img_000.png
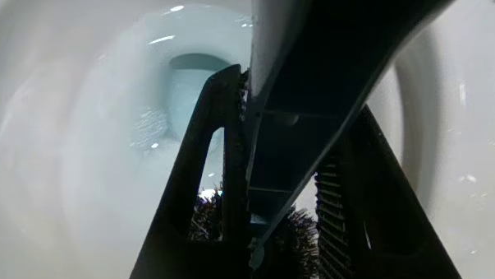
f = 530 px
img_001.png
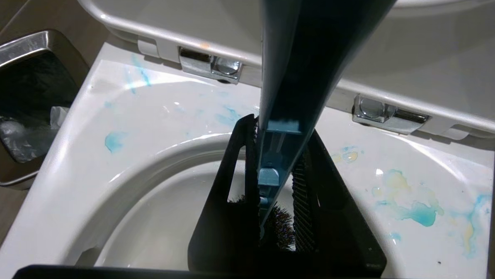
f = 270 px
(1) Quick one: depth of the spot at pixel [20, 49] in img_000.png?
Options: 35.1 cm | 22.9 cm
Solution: 35.1 cm
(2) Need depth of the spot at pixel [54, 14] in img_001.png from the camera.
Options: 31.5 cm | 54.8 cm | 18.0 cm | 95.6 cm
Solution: 54.8 cm
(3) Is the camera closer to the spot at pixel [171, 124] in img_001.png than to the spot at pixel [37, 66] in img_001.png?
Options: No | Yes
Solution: Yes
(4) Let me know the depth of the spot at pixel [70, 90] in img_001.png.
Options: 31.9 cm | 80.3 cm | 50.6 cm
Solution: 50.6 cm
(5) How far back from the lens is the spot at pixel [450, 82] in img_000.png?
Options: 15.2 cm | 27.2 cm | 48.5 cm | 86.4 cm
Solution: 27.2 cm
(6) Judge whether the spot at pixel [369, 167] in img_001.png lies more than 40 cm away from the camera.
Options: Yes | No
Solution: No
